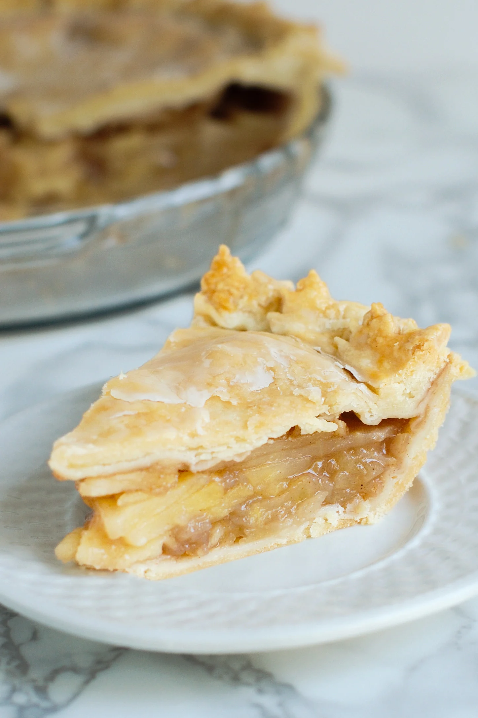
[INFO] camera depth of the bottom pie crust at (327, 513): 37 centimeters
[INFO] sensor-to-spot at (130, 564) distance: 34 centimeters
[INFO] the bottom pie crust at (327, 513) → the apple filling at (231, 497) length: 3 centimeters
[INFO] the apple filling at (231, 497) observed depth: 36 centimeters
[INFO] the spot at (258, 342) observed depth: 37 centimeters
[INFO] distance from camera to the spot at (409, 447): 37 centimeters
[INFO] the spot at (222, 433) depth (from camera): 34 centimeters
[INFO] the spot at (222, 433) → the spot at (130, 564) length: 4 centimeters
